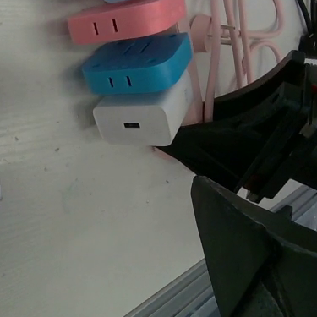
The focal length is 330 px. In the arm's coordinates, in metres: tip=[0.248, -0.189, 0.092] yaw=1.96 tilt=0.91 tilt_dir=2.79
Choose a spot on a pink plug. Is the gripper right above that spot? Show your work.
Pink plug: pixel (125, 19)
Spot straight below the gripper: (12, 143)
Error right in the picture ≈ 0.047 m
Error up in the picture ≈ 0.075 m
Picture right, in the arm's axes = (cos(yaw), sin(yaw)) = (cos(1.96), sin(1.96)) = (-0.379, 0.925)
Picture up, in the arm's axes = (-sin(yaw), cos(yaw)) = (-0.925, -0.379)
Move = error right × picture right + error up × picture up = 0.047 × (-0.379, 0.925) + 0.075 × (-0.925, -0.379) = (-0.087, 0.015) m
Goal = tip + move = (0.248, -0.189) + (-0.087, 0.015) = (0.161, -0.174) m
Length of the move = √((-0.087)² + 0.015²) = 0.088 m
Lined up (within 0.02 m)? 0.088 ≥ 0.02, so no
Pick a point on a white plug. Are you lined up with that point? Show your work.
White plug: pixel (142, 112)
Spot straight below the gripper: (12, 143)
Error right in the picture ≈ 0.064 m
Error up in the picture ≈ 0.020 m
Picture right, in the arm's axes = (cos(yaw), sin(yaw)) = (cos(1.96), sin(1.96)) = (-0.379, 0.925)
Picture up, in the arm's axes = (-sin(yaw), cos(yaw)) = (-0.925, -0.379)
Move = error right × picture right + error up × picture up = 0.064 × (-0.379, 0.925) + 0.020 × (-0.925, -0.379) = (-0.043, 0.052) m
Goal = tip + move = (0.248, -0.189) + (-0.043, 0.052) = (0.205, -0.137) m
Length of the move = √((-0.043)² + 0.052²) = 0.067 m
Lined up (within 0.02 m)? 0.067 ≥ 0.02, so no
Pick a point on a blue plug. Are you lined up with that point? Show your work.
Blue plug: pixel (137, 65)
Spot straight below the gripper: (12, 143)
Error right in the picture ≈ 0.057 m
Error up in the picture ≈ 0.049 m
Picture right, in the arm's axes = (cos(yaw), sin(yaw)) = (cos(1.96), sin(1.96)) = (-0.379, 0.925)
Picture up, in the arm's axes = (-sin(yaw), cos(yaw)) = (-0.925, -0.379)
Move = error right × picture right + error up × picture up = 0.057 × (-0.379, 0.925) + 0.049 × (-0.925, -0.379) = (-0.067, 0.034) m
Goal = tip + move = (0.248, -0.189) + (-0.067, 0.034) = (0.181, -0.155) m
Length of the move = √((-0.067)² + 0.034²) = 0.075 m
Lined up (within 0.02 m)? 0.075 ≥ 0.02, so no
